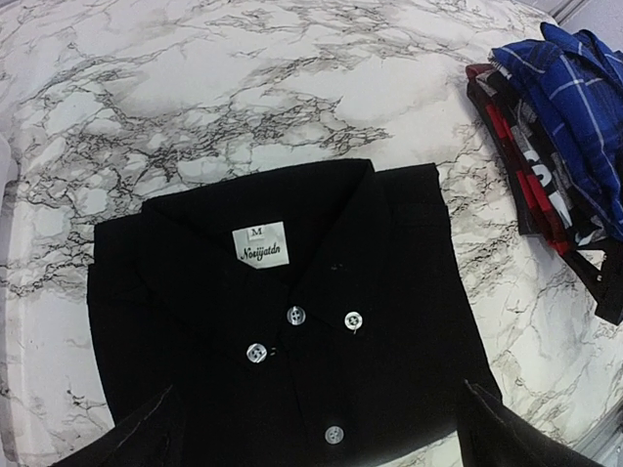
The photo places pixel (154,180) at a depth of 23.1cm.
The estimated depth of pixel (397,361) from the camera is 20.1cm.
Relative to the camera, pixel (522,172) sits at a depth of 27.4cm.
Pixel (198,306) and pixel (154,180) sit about 11.1cm from each other.
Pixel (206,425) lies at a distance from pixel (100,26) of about 38.5cm.
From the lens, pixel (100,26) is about 25.7cm away.
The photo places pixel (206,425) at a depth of 16.6cm.
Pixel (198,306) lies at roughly 18.0cm from the camera.
